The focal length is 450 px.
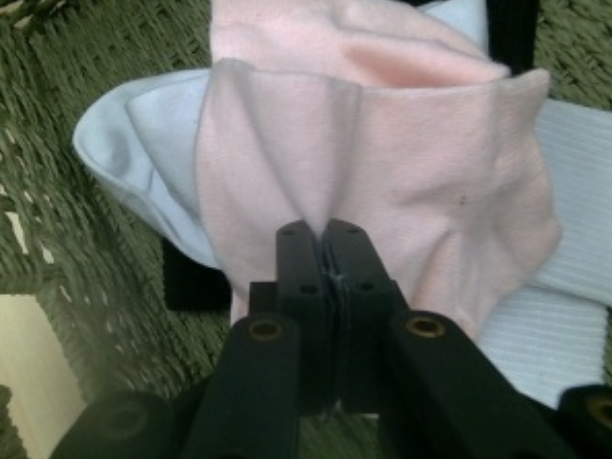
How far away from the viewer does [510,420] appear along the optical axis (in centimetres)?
5.4

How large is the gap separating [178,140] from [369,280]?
4.14 inches

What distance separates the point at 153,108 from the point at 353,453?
0.505 feet

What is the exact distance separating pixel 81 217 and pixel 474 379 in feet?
0.53

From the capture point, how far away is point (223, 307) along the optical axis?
0.19 metres

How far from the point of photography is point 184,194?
16.3cm

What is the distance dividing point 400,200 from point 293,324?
56 millimetres

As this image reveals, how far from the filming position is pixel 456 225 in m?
0.12

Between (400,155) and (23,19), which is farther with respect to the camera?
(23,19)

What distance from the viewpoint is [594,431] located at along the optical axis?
0.06 m

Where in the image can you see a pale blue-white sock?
(141, 155)

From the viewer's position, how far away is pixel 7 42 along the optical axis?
0.649 feet

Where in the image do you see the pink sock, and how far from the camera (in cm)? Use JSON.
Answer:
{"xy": [378, 159], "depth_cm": 11.3}

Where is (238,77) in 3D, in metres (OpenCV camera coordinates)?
(-0.016, -0.036, 0.106)

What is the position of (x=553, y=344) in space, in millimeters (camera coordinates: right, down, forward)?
(87, 41, 164)

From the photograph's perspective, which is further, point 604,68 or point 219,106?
point 604,68

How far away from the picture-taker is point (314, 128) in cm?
10.1

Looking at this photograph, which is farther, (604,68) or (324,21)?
(604,68)

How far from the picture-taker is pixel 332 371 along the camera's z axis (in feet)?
0.28
